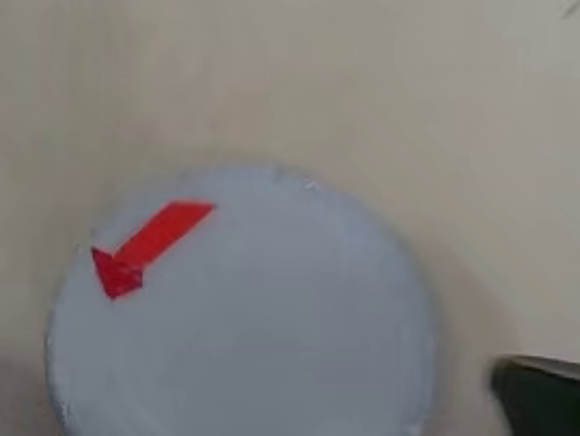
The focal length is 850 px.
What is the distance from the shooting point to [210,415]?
0.098 metres

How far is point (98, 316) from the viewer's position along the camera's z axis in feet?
0.329

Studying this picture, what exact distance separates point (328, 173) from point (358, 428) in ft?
0.140

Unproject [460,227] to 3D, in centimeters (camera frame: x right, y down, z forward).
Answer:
(2.4, 0.2, 12.8)

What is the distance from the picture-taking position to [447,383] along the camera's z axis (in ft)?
0.386

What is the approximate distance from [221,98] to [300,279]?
0.124ft

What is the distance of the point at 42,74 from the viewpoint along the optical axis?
5.05 inches

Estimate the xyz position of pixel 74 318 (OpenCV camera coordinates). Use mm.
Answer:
(-26, 12, 100)

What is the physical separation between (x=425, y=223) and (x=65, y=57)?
60mm

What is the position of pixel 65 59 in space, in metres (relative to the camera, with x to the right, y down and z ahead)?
(-0.035, -0.024, 0.130)

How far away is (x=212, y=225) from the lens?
108mm

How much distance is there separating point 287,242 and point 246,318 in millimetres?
12

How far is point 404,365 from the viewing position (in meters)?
0.105

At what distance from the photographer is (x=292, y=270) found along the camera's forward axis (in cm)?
10.7

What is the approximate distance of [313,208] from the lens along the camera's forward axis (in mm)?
111

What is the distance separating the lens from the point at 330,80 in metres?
0.136

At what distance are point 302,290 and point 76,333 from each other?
1.12 inches
